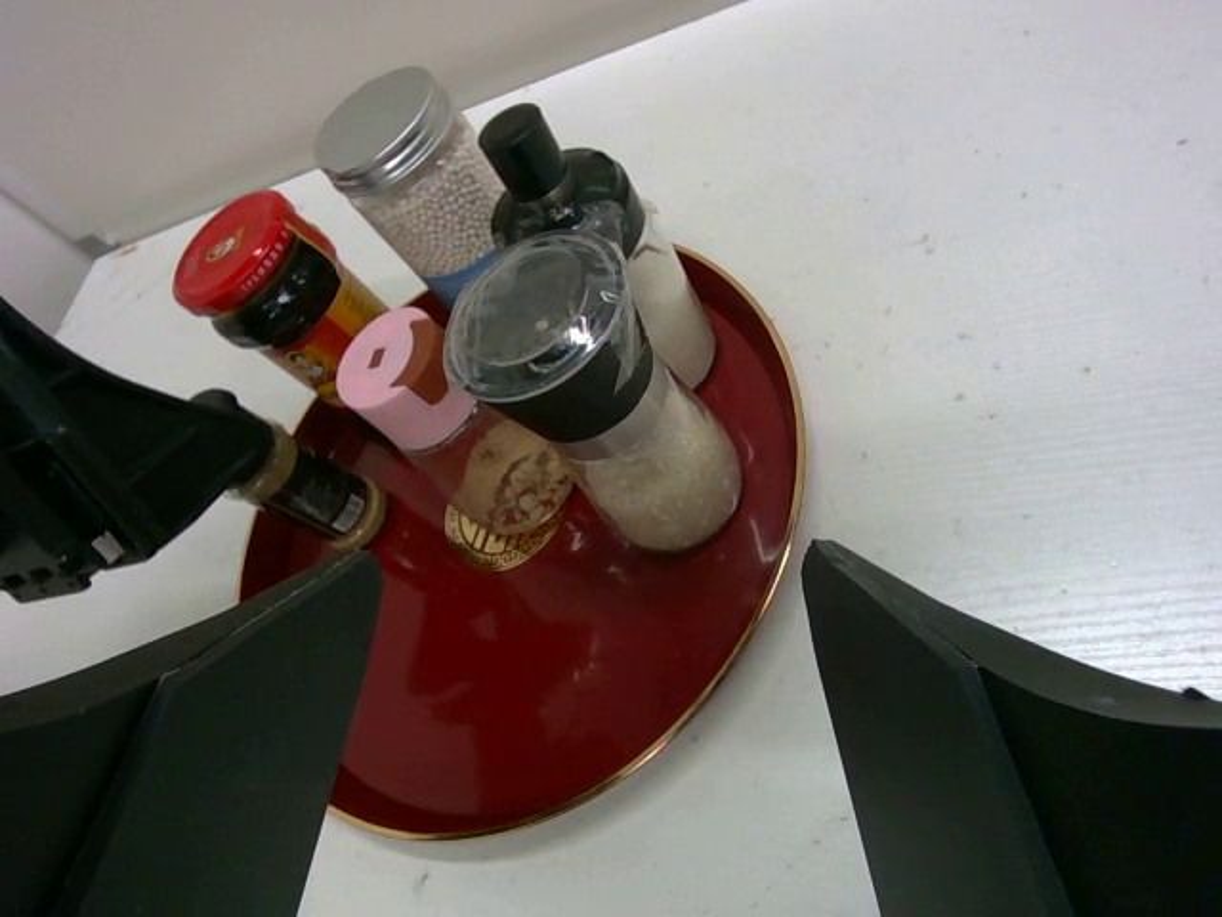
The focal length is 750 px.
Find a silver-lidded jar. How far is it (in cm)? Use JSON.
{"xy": [396, 148], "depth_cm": 27.7}
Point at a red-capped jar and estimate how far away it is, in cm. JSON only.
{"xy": [260, 272], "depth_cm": 31.3}
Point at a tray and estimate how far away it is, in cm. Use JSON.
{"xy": [541, 660], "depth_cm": 32.1}
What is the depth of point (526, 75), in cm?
58.1
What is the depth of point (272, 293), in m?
0.322
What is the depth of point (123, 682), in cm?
8.1
